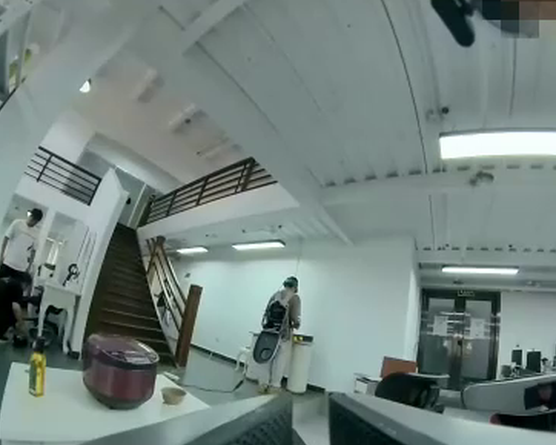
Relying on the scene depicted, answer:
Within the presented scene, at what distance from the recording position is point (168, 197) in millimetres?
6359

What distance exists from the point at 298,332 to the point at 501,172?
3.432 meters

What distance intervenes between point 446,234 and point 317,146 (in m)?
2.321

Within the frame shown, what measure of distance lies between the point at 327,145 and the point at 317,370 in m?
3.031

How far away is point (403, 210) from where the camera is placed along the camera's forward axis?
2.786m

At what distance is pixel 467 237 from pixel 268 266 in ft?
11.528

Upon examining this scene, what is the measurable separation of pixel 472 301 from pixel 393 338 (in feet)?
10.473

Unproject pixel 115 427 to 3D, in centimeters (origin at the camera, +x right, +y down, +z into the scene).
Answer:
(-54.5, 59.1, 47.4)

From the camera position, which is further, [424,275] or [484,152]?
[424,275]

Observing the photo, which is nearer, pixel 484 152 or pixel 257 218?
pixel 484 152

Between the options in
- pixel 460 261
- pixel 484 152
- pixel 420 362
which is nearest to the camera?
pixel 484 152

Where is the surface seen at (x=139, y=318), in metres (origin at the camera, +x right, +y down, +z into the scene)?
(-2.352, 1.454, 3.368)

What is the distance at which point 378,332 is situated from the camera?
2.740 metres

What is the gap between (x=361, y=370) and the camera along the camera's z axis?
258.4 cm

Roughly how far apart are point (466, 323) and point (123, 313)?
6.841 metres

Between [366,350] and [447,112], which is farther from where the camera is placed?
[366,350]

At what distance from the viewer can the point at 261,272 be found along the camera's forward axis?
14.792ft

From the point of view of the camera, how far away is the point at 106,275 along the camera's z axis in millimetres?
2493

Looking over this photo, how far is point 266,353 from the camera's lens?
2.615 m

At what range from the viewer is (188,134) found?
7712 mm

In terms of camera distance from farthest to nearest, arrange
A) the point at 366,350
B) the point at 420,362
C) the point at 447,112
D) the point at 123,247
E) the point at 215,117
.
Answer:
the point at 123,247 → the point at 420,362 → the point at 366,350 → the point at 215,117 → the point at 447,112

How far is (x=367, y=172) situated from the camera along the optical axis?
239.9 centimetres

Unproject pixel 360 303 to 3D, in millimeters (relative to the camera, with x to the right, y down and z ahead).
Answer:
(1207, 1157, 3100)
